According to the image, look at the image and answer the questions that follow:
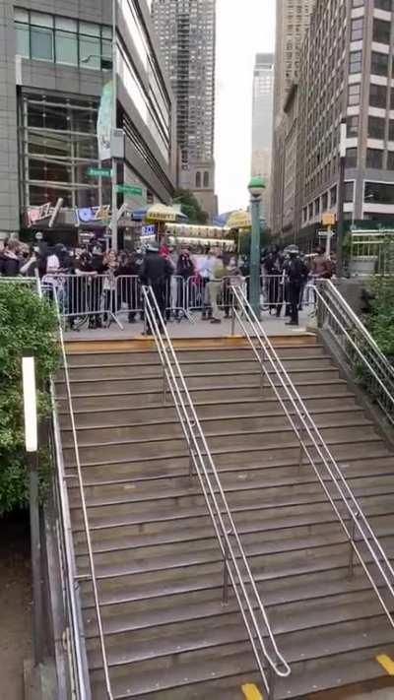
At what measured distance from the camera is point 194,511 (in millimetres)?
6488

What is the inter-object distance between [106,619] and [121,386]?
11.9 feet

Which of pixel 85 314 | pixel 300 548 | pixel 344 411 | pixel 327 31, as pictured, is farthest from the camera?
pixel 327 31

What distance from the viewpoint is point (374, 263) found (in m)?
11.5

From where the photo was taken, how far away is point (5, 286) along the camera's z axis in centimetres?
695

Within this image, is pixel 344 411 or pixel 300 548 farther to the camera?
pixel 344 411

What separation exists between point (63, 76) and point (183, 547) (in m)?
32.8

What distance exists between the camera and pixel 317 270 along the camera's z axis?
1408cm

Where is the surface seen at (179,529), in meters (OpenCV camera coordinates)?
(-0.19, 1.97, 6.26)

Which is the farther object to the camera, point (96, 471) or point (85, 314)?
point (85, 314)

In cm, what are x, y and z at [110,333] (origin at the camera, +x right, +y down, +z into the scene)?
(-162, -31, 1069)

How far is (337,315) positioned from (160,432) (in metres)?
4.14

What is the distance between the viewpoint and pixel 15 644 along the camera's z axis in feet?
17.7

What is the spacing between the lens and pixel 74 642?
4191mm

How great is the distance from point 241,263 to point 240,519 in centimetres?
1488

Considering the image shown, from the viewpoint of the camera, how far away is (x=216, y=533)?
6.14 metres

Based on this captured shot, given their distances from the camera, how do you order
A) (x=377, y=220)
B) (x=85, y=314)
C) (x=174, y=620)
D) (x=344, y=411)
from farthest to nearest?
(x=377, y=220)
(x=85, y=314)
(x=344, y=411)
(x=174, y=620)

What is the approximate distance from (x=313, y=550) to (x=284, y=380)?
3157mm

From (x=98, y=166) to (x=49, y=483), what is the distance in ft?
103

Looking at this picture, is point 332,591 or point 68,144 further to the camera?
point 68,144

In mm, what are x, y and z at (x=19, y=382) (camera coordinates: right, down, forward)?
(-1981, 362, 6336)

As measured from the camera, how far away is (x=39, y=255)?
12.3m

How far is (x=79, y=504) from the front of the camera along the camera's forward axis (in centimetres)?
629
